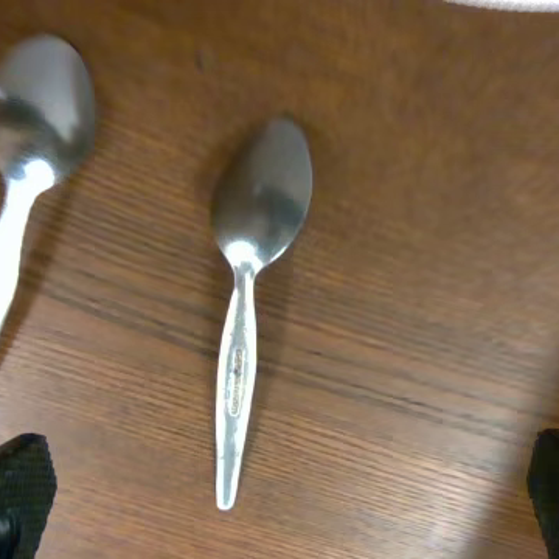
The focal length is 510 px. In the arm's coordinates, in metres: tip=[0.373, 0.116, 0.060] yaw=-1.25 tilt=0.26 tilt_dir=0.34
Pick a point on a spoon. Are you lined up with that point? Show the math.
Spoon: pixel (42, 118)
Spot straight below the gripper: (293, 343)
Error right in the image ≈ -0.072 m
Error up in the image ≈ 0.068 m
Image right, in the arm's axes = (cos(yaw), sin(yaw)) = (cos(-1.25), sin(-1.25)) = (0.315, -0.949)
Image up, in the arm's axes = (-sin(yaw), cos(yaw)) = (0.949, 0.315)
Move = error right * image right + error up * image up = -0.072 * (0.315, -0.949) + 0.068 * (0.949, 0.315) = (0.042, 0.090) m
Goal = tip + move = (0.373, 0.116) + (0.042, 0.090) = (0.415, 0.206) m
Length of the move = sqrt(0.042^2 + 0.090^2) = 0.099 m
Lined up (within 0.02 m)? 0.099 >= 0.02, so no
